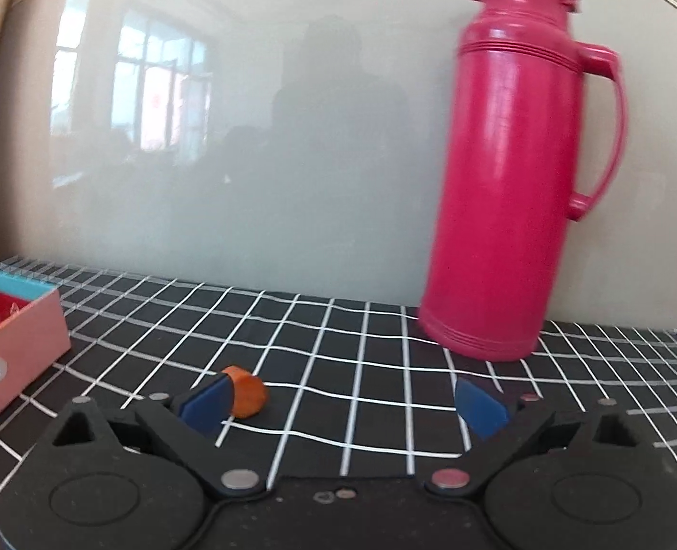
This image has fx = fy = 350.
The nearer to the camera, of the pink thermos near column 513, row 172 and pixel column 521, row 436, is pixel column 521, row 436.
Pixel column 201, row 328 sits 0.317 meters from the camera.
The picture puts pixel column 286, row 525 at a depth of 0.044 meters.
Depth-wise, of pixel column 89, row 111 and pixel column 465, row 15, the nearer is pixel column 465, row 15.
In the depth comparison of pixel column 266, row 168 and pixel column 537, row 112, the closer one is pixel column 537, row 112.
